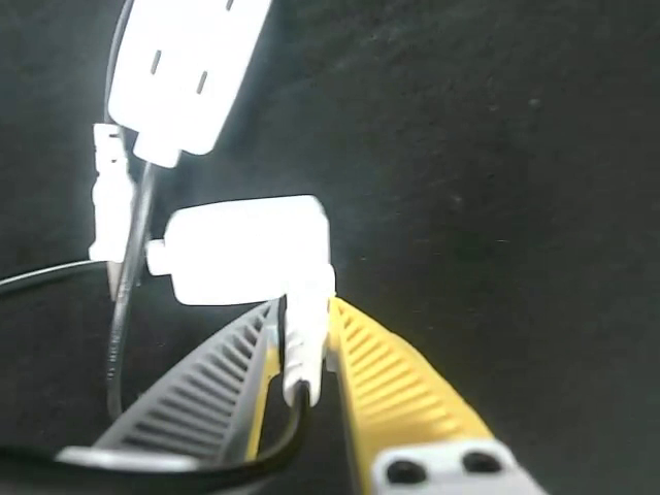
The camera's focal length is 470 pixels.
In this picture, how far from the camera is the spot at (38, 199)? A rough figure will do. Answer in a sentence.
The z-distance from the camera to the spot at (38, 199) is 148 mm.

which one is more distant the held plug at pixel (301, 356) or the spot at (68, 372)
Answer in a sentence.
Out of the held plug at pixel (301, 356) and the spot at (68, 372), the one further from the camera is the spot at (68, 372).

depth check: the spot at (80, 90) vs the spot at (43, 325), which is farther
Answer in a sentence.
Seen from the camera, of the spot at (80, 90) and the spot at (43, 325) the further one is the spot at (43, 325).

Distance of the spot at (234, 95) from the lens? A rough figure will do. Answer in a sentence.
The z-distance from the camera to the spot at (234, 95) is 123 mm.

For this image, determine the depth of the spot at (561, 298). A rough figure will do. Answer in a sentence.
The camera's distance to the spot at (561, 298) comes out to 197 mm.

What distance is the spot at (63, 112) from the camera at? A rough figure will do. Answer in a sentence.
Relative to the camera, the spot at (63, 112) sits at a depth of 140 mm.

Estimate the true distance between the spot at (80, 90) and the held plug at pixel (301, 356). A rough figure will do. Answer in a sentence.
The distance from the spot at (80, 90) to the held plug at pixel (301, 356) is 101 mm.

